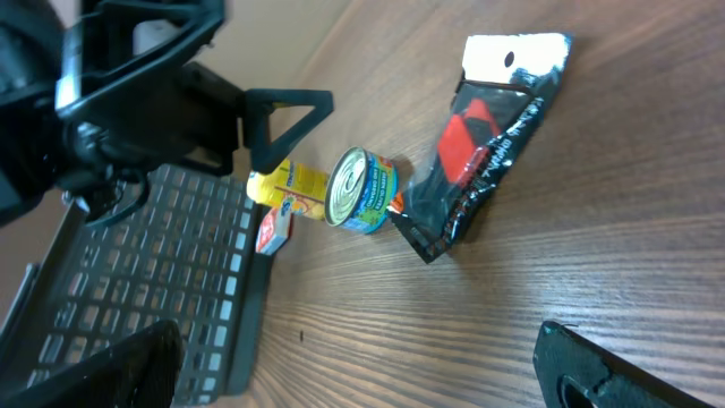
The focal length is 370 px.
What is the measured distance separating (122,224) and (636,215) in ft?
1.79

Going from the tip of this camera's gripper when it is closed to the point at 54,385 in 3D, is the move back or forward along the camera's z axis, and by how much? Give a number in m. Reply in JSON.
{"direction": "back", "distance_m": 0.034}

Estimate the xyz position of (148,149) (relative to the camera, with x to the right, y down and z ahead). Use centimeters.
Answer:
(-11.9, -3.1, 20.7)

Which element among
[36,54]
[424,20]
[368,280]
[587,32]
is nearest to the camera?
[587,32]

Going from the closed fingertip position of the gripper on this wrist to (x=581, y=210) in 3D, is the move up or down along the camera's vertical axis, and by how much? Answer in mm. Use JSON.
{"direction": "up", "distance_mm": 31}

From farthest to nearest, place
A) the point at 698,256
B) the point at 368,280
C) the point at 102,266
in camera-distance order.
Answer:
1. the point at 102,266
2. the point at 368,280
3. the point at 698,256

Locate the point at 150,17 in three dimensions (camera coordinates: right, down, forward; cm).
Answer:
(-9.7, -8.6, 16.9)

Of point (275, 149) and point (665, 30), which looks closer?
point (665, 30)

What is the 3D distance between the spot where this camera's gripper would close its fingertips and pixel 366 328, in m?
0.21

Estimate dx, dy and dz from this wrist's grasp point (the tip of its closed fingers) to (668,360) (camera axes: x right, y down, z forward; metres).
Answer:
(0.106, 0.019, 0.029)

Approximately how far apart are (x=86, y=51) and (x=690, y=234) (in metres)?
0.26

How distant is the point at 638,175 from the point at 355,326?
0.751 feet

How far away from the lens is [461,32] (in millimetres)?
298

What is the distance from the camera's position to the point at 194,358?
1.569ft

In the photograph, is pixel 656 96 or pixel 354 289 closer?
pixel 656 96

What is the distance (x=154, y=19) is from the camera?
170 mm

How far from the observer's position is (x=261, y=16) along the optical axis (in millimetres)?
705

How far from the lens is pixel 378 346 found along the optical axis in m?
0.27

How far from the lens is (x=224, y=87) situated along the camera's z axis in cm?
26.4

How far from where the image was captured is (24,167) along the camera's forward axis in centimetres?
23.8

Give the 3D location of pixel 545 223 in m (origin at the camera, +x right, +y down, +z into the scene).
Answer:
(0.092, 0.010, 0.180)

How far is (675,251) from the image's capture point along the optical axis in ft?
0.43

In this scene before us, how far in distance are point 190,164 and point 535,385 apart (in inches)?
9.22

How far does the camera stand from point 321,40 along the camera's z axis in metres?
0.74

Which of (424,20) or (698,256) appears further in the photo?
(424,20)

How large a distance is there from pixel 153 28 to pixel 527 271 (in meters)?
0.21

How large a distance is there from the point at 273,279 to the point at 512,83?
0.44 meters
